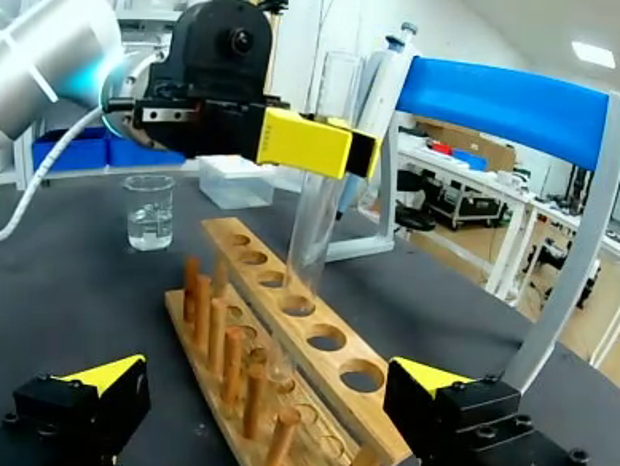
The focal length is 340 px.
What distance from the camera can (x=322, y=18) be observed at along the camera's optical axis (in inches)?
92.75

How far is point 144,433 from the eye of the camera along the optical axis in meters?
0.168

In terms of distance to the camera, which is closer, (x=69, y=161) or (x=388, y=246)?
(x=388, y=246)

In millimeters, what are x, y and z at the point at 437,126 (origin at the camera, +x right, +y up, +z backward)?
(1300, 1059, -3105)

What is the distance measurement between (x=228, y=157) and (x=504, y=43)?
518.4 cm

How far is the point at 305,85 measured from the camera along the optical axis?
8.286 feet

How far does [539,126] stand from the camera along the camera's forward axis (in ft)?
0.708

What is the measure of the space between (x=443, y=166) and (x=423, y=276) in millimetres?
1570

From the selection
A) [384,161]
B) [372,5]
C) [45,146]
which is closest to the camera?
[384,161]

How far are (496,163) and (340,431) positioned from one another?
3.458 meters

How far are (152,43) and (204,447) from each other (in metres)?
1.728

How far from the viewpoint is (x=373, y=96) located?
31.7cm

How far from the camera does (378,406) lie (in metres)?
0.130

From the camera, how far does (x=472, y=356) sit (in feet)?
0.964

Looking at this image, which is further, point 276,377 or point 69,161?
point 69,161

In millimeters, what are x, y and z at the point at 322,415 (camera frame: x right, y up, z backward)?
(11, -120, -200)

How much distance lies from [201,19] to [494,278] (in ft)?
6.295

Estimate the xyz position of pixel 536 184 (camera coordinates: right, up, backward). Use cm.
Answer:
(387.0, 83.7, -473.2)

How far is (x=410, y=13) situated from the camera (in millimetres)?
2794

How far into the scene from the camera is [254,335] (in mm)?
263

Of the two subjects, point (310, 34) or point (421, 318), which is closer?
point (421, 318)

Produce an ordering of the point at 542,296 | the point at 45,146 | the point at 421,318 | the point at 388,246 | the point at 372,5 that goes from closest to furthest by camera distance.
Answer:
1. the point at 421,318
2. the point at 388,246
3. the point at 45,146
4. the point at 542,296
5. the point at 372,5

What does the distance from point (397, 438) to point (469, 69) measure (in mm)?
307
